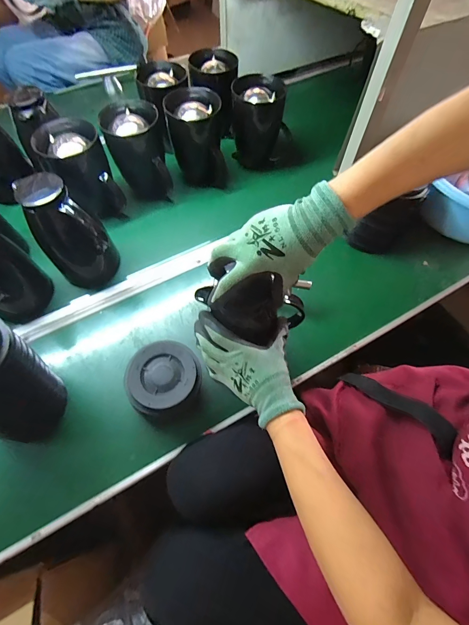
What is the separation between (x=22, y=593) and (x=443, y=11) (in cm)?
125.2

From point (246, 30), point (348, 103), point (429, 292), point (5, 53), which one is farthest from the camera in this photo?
point (348, 103)

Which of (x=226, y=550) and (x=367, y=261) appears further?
(x=367, y=261)

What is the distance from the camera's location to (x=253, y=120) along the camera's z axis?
0.78 m

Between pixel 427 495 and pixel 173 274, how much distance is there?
1.898 feet

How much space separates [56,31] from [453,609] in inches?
71.03

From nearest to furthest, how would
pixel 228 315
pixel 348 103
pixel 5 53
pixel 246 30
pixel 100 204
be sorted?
pixel 228 315, pixel 100 204, pixel 246 30, pixel 5 53, pixel 348 103

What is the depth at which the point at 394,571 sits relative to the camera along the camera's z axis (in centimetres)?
27.3

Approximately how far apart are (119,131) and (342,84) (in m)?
0.94

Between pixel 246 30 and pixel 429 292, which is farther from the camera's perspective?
pixel 246 30

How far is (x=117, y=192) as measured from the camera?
698mm

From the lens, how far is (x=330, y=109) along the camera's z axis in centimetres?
116.2

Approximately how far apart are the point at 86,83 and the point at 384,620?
1.45 m

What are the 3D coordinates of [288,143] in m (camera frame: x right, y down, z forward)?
(0.145, -0.454, 0.802)

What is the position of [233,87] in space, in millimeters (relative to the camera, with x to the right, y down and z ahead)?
(-1, -548, 730)

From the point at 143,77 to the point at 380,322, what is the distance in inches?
33.70

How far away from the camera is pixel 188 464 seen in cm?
45.7

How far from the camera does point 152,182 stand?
750 mm

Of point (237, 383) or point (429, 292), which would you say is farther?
point (429, 292)

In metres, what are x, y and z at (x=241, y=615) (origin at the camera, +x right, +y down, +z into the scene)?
(0.009, 0.403, 0.398)

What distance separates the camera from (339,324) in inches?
24.49

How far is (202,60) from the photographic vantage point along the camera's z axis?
2.609ft

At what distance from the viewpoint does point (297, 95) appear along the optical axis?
3.612ft
